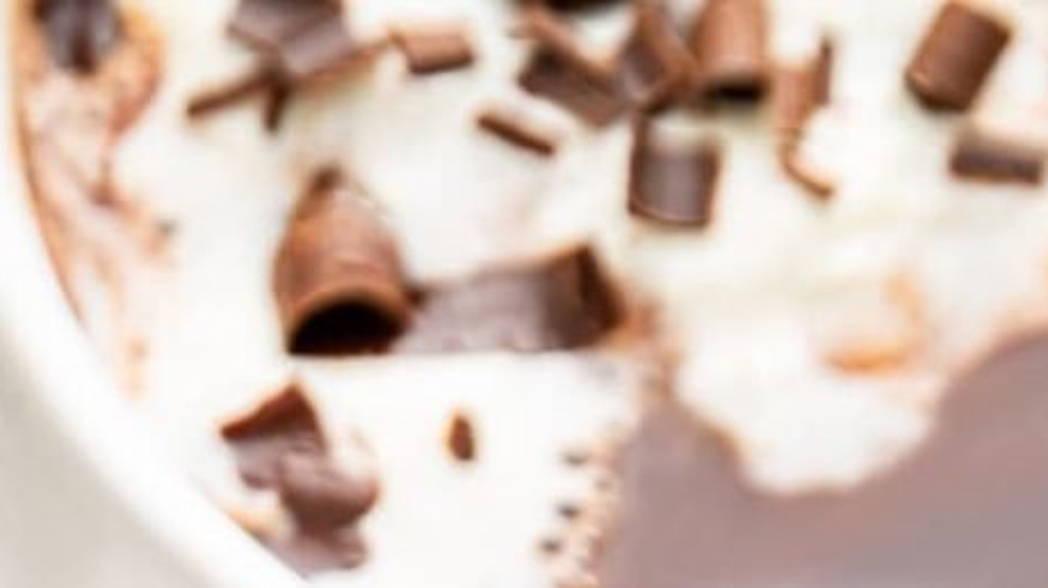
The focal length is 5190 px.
Measure the chocolate shaving @ (x=520, y=311) for me, longest side.
Answer: roughly 1.3 cm
how far away is the chocolate shaving @ (x=520, y=311) from the camera in this shot
Answer: roughly 29.3 cm
The chocolate shaving @ (x=520, y=311) width?
Answer: roughly 0.5 cm
